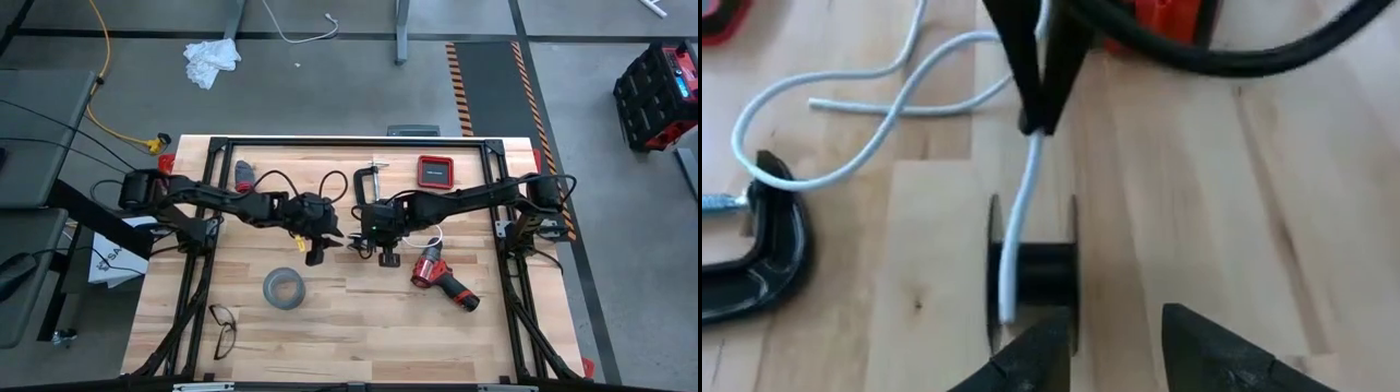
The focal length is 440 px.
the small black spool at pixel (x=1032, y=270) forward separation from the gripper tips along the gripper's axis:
0.068m
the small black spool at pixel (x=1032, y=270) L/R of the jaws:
Left
